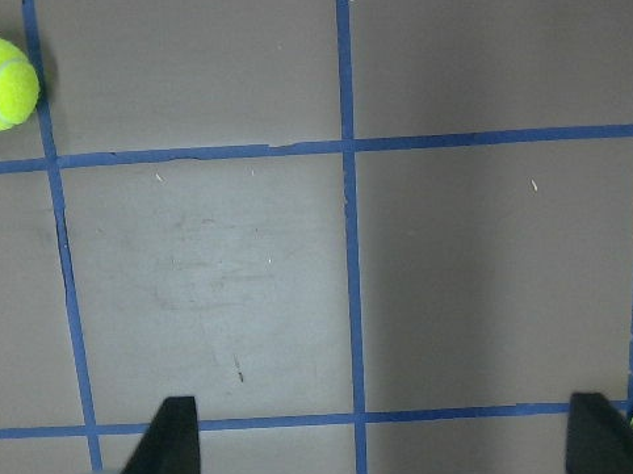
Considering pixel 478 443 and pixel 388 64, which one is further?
pixel 478 443

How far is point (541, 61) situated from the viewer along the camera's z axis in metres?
0.47

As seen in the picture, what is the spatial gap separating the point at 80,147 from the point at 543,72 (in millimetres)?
370

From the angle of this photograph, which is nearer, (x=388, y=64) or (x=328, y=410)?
(x=388, y=64)

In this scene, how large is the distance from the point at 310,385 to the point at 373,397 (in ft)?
0.18

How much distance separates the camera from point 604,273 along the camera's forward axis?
0.51 meters

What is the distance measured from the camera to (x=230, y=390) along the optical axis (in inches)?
21.08

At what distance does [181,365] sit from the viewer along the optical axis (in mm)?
533

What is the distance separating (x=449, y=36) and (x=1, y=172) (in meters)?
0.37

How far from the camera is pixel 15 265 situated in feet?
1.71

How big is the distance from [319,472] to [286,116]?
0.31 metres

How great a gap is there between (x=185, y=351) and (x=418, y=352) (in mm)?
200

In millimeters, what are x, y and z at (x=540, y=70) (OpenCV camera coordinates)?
(174, -130, 476)

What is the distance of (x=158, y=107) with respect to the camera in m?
0.49

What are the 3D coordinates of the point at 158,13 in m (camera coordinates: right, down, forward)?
(-0.120, -0.170, 0.479)

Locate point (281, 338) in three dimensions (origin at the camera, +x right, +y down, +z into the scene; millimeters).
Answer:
(-30, 87, 525)

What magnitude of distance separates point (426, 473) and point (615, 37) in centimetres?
39.7

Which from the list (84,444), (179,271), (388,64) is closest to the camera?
(388,64)

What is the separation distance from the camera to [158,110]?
0.49 metres

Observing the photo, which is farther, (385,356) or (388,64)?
(385,356)

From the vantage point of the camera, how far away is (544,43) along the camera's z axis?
0.47 metres

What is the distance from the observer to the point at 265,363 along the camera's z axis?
1.738 feet

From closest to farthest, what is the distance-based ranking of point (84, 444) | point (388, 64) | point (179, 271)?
point (388, 64), point (179, 271), point (84, 444)
